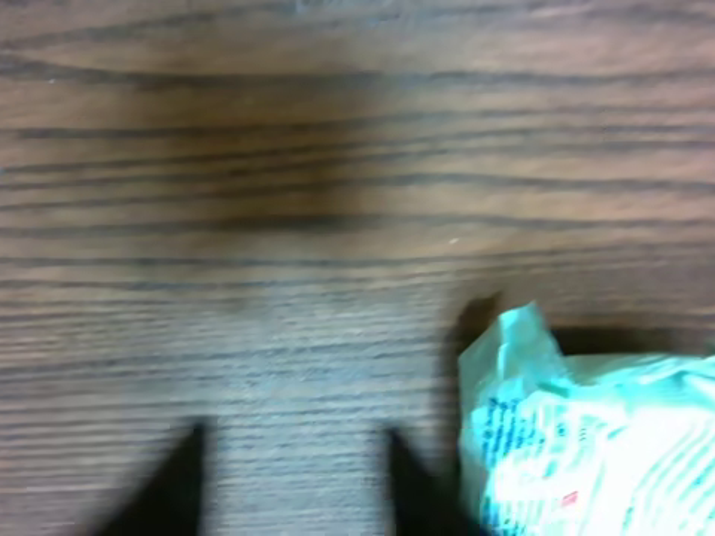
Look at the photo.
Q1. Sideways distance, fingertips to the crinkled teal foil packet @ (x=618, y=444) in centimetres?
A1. 6.0 right

